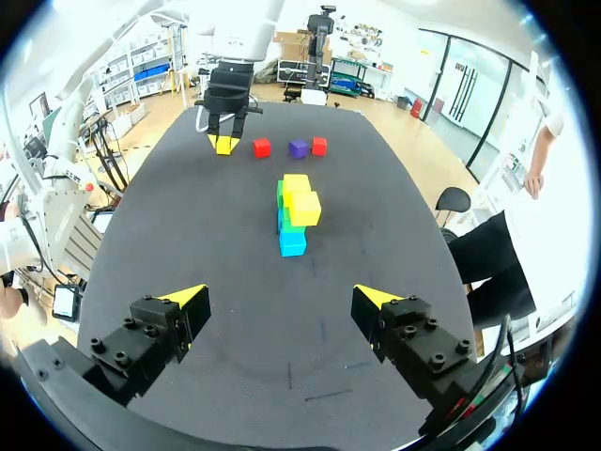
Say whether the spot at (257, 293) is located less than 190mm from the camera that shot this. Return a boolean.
False
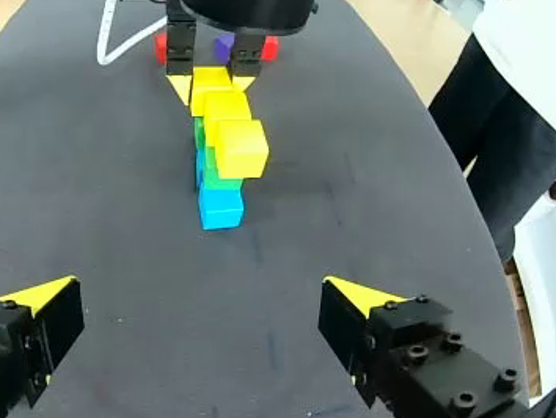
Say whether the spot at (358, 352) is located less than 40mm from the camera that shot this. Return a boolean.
False
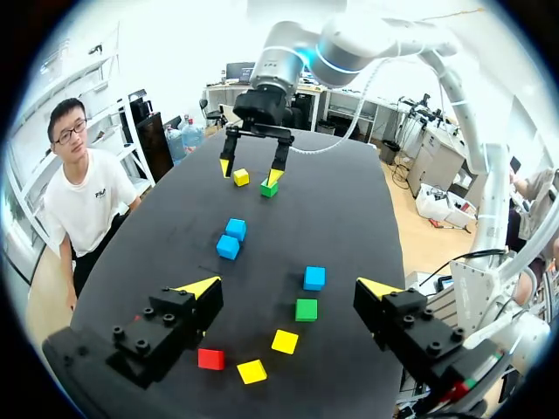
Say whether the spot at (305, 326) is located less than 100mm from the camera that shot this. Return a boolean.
False
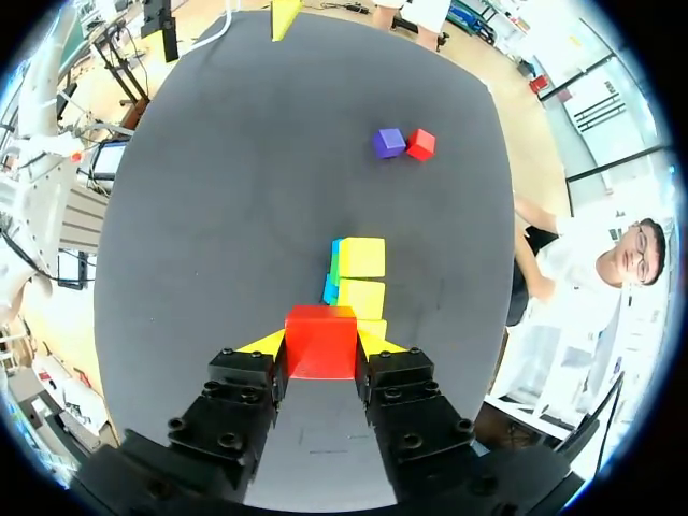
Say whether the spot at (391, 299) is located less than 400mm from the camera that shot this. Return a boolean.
True
